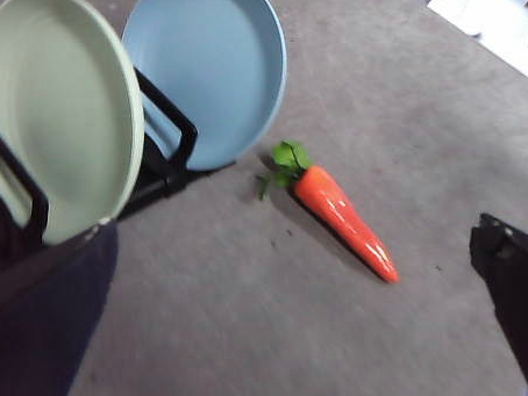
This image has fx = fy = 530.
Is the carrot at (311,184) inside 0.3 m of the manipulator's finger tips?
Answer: No
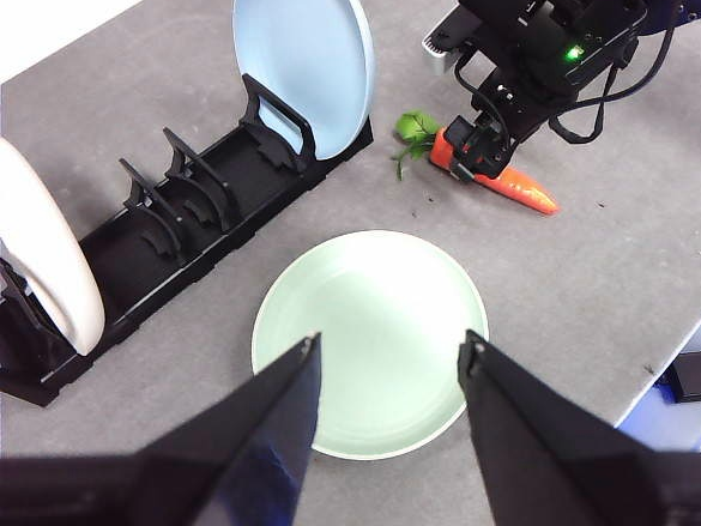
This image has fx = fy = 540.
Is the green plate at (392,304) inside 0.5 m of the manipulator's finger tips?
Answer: Yes
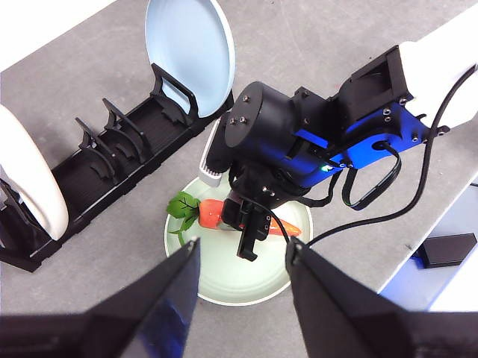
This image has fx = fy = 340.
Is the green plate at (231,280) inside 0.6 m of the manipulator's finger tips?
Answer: Yes
